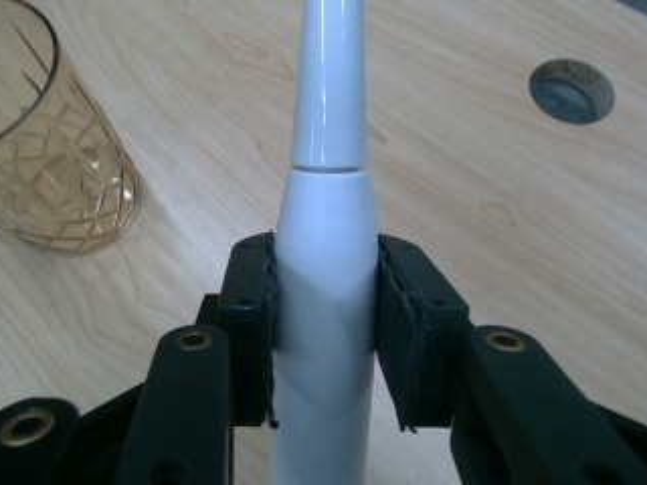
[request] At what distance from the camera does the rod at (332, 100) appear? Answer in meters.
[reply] 0.085 m
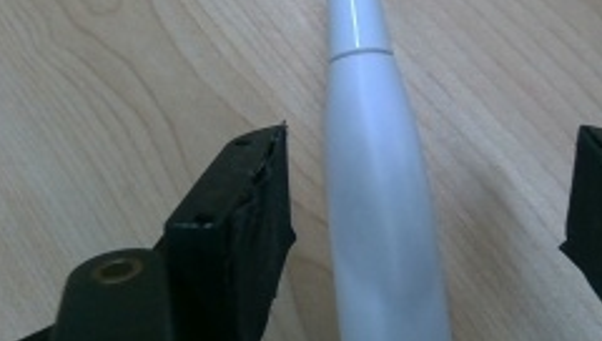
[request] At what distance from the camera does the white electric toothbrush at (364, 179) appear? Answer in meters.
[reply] 0.121 m
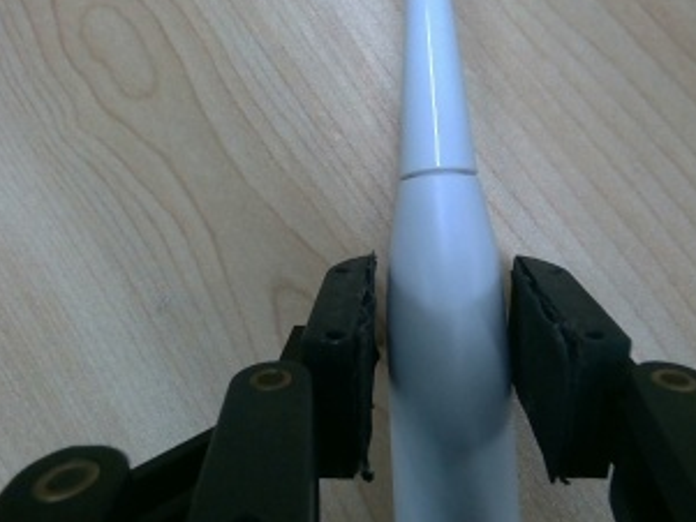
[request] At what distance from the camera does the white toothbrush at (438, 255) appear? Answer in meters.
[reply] 0.085 m
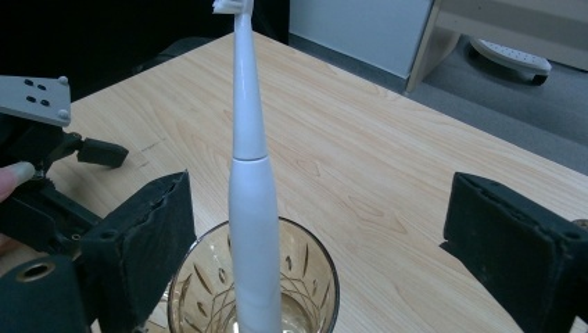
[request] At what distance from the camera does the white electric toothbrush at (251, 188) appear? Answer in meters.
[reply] 0.131 m
